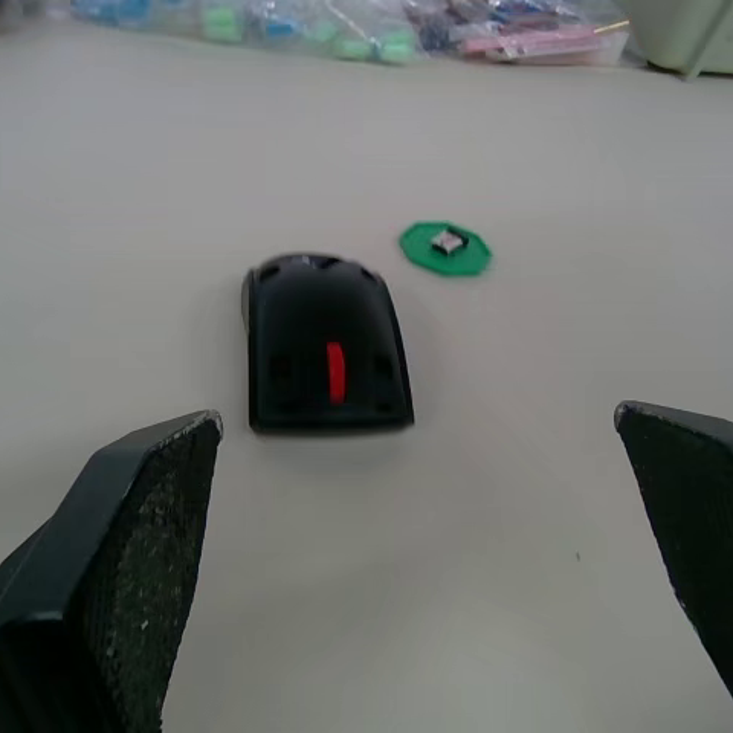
If the arm is centered on the green disc @ x=471, y=255 and needs to be centered on the mouse @ x=327, y=365, does it move right or left in the camera view?
Left

With the camera looking straight north, which compass direction, west or east, leads from the green disc @ x=471, y=255 toward the mouse @ x=327, y=365?
West

